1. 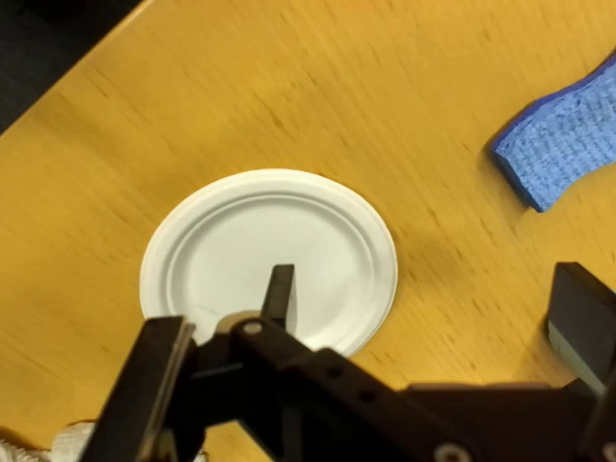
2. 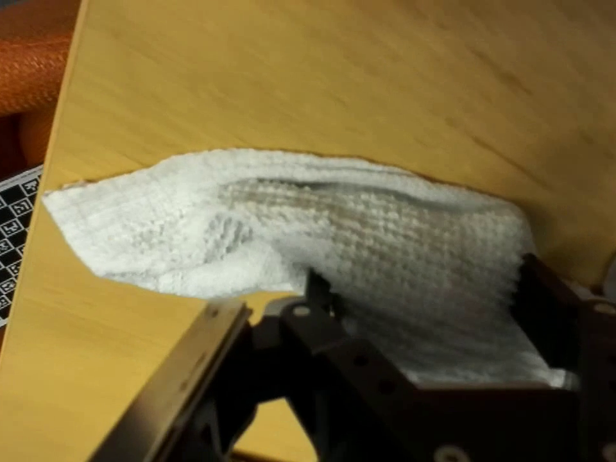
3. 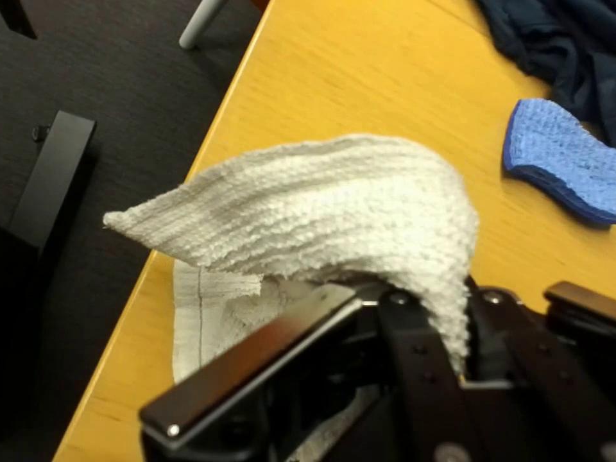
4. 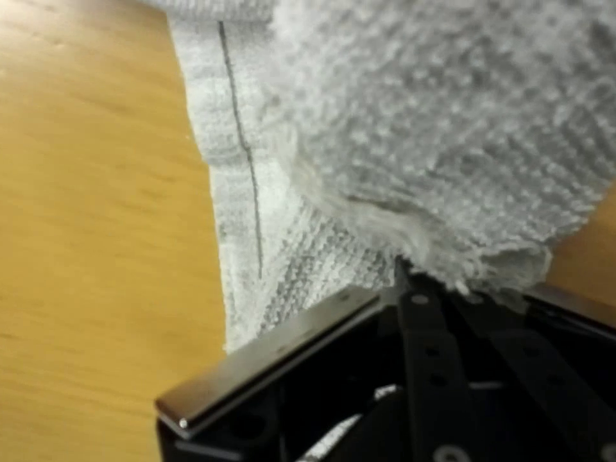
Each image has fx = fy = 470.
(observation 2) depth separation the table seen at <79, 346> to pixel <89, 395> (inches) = 2.0
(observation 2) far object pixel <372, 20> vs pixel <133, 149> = pixel <133, 149>
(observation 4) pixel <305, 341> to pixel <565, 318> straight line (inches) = 2.6
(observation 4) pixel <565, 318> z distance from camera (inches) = 4.5
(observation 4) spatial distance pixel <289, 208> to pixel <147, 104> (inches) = 2.2
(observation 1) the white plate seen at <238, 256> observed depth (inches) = 12.7
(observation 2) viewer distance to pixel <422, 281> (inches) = 6.0
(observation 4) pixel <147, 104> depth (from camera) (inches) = 6.1
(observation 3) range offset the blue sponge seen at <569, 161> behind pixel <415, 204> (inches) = 7.4
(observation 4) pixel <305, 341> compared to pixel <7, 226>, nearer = pixel <305, 341>
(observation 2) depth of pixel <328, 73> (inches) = 5.4
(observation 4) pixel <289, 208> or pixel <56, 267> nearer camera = pixel <289, 208>
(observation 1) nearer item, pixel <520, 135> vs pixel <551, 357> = pixel <520, 135>
